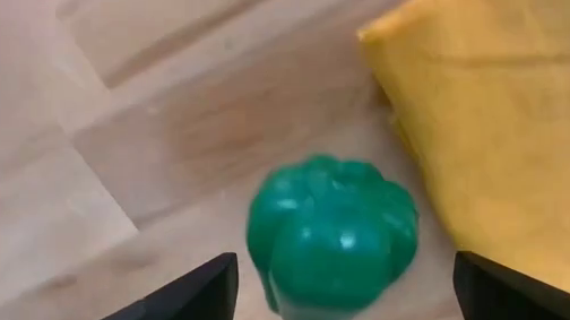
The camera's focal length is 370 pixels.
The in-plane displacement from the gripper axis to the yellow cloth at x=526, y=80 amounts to 2 inches to the right and 2 inches up.
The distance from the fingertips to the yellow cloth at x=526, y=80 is 3 inches.
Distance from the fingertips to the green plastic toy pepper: 1 inch.
